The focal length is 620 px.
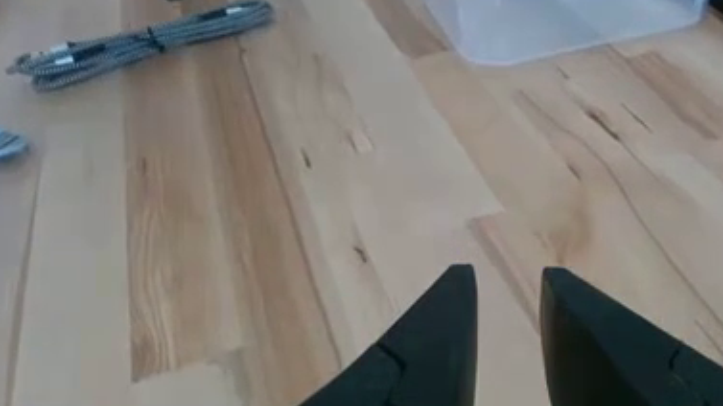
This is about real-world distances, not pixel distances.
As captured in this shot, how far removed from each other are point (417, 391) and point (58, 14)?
51.6 centimetres

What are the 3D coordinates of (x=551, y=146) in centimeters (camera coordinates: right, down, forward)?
(10.1, -3.0, 32.0)

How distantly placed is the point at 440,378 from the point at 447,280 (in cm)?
3.1

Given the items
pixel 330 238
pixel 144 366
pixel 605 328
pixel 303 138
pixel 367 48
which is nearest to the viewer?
pixel 605 328

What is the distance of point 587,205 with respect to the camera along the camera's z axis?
28.7 cm

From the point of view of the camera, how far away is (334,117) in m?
0.36

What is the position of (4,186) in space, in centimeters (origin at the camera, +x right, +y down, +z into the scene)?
(-18.5, -0.9, 35.3)

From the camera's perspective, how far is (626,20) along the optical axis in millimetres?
371

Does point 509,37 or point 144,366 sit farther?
point 509,37

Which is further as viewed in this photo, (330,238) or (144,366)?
(330,238)

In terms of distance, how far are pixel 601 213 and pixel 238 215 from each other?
0.572 feet

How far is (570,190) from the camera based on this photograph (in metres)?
0.29

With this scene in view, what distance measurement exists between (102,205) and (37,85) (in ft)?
0.45

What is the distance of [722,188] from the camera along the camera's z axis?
11.10 inches

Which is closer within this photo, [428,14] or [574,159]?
[574,159]

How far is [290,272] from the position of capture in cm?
28.4

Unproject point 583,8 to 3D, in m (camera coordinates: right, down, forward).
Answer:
(0.134, -0.118, 0.360)

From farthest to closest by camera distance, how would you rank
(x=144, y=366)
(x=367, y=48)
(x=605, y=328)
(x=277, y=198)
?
(x=367, y=48), (x=277, y=198), (x=144, y=366), (x=605, y=328)

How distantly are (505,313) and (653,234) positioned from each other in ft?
0.27

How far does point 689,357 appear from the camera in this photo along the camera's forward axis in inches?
2.66

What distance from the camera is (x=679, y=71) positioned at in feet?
1.16

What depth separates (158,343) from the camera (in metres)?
0.27

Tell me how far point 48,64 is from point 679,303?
39.1cm
